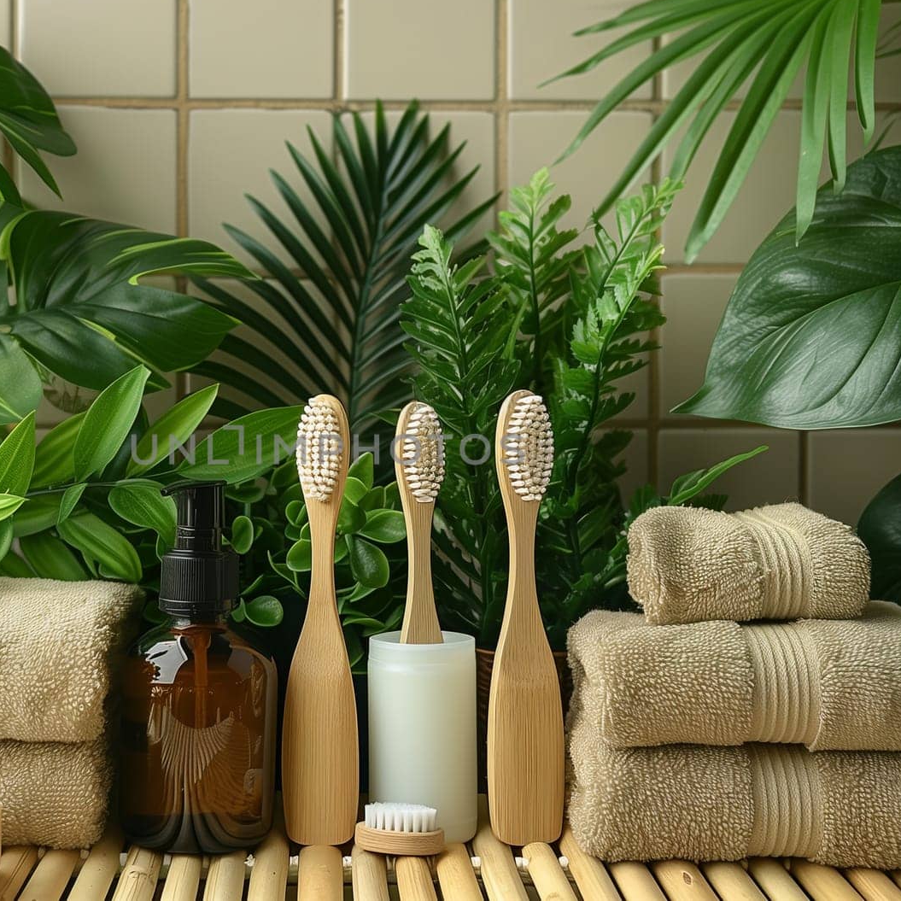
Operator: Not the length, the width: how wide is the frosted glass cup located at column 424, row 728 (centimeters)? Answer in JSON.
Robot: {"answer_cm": 4.5}
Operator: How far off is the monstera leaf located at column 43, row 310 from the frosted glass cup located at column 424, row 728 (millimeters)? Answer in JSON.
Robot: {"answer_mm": 274}
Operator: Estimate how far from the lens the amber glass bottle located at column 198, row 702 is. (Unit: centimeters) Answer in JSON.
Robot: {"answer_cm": 57.0}
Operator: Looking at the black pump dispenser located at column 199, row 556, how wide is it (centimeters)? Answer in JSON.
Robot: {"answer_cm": 3.1}
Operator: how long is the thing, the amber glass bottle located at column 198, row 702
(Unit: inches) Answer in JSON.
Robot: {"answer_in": 6.1}
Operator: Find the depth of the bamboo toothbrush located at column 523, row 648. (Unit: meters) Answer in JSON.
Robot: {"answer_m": 0.591}
